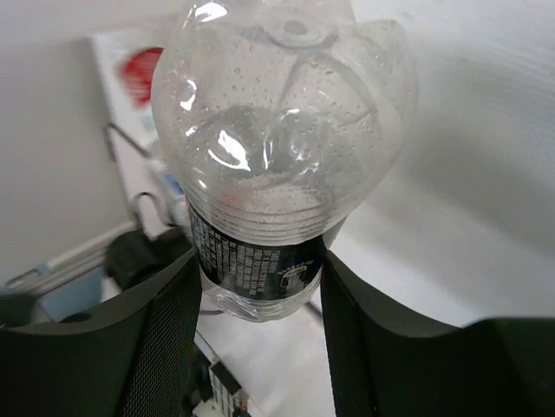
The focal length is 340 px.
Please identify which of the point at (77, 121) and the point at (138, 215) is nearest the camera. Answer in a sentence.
Of the two, the point at (77, 121) and the point at (138, 215), the one nearest the camera is the point at (77, 121).

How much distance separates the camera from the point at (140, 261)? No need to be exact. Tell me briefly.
The scene depth at the point at (140, 261) is 47 cm.

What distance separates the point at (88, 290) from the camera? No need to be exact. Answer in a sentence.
In this image, the depth of the point at (88, 290) is roughly 85 cm.

